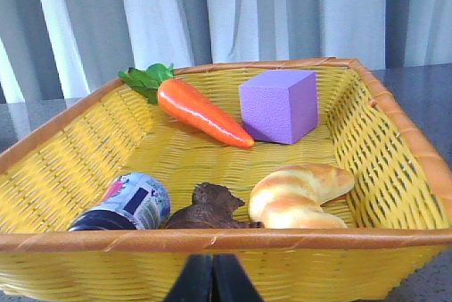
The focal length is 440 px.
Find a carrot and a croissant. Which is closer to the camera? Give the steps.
Carrot: at (179, 99), depth ≈ 48.6 cm
Croissant: at (286, 200), depth ≈ 28.2 cm
Compare the depths: 28.2 < 48.6
Answer: croissant
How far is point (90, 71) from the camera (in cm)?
75.2
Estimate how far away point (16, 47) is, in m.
0.747
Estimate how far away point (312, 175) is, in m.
0.320
